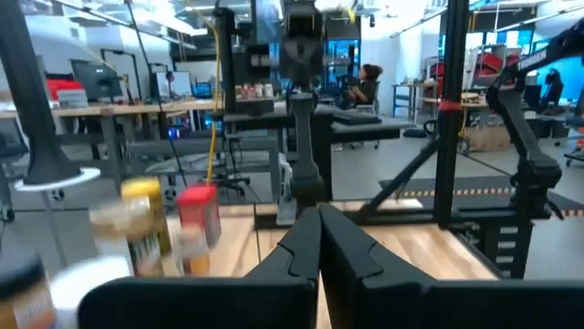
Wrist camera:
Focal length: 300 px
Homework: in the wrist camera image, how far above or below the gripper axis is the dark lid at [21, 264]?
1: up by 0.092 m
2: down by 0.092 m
2

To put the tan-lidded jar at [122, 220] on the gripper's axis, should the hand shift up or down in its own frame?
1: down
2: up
1

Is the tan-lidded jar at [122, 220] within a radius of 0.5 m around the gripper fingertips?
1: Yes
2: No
1

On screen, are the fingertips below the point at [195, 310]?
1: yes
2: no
2

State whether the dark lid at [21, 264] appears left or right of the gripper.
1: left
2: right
1

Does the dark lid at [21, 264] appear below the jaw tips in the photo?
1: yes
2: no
1

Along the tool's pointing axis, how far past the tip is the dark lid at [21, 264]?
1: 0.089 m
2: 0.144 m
1

